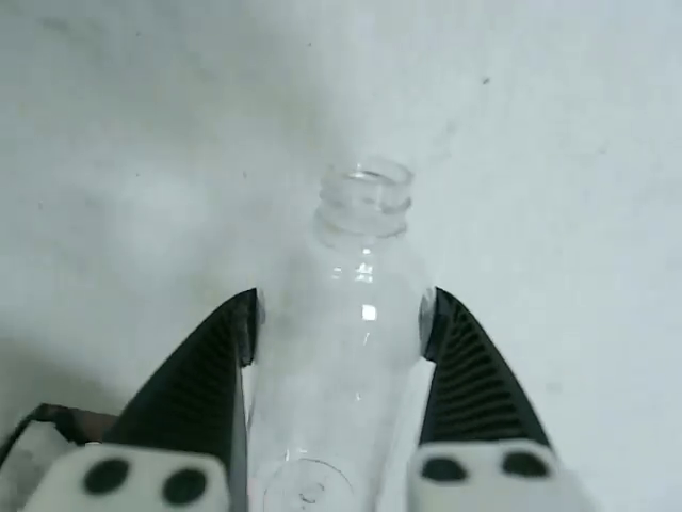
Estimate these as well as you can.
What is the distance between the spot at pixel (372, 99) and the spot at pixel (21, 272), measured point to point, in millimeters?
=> Taking depth into account, the spot at pixel (372, 99) and the spot at pixel (21, 272) are 150 mm apart.
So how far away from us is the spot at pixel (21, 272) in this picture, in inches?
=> The spot at pixel (21, 272) lies at roughly 7.4 in from the camera.
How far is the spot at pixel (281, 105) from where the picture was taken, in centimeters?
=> Along the camera's viewing axis, the spot at pixel (281, 105) is 16.2 cm out.
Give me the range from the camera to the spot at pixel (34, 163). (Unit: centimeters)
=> The range from the camera to the spot at pixel (34, 163) is 17.1 cm.
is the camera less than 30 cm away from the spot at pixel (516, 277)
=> yes
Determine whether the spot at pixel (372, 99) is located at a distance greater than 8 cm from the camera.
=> yes
